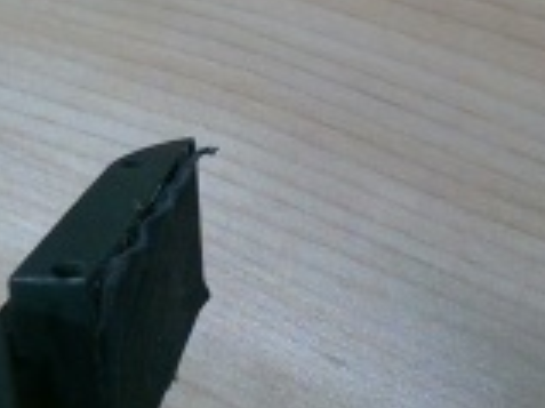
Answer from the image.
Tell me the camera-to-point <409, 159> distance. The estimated depth of point <409, 159> from the camera is 15.5 cm.
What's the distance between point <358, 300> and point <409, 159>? Measured in 3D, the distance from point <358, 300> to point <409, 159> is 3.3 cm.
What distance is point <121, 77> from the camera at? Point <121, 77> is at a depth of 17.4 cm.
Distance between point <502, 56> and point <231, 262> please The real-world distance between point <502, 56> and point <231, 262> is approximately 7.6 cm.
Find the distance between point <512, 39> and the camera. Point <512, 39> appears at a camera distance of 16.6 cm.
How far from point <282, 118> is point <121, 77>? Straight-line distance, point <121, 77> to point <282, 118>: 3.9 cm.
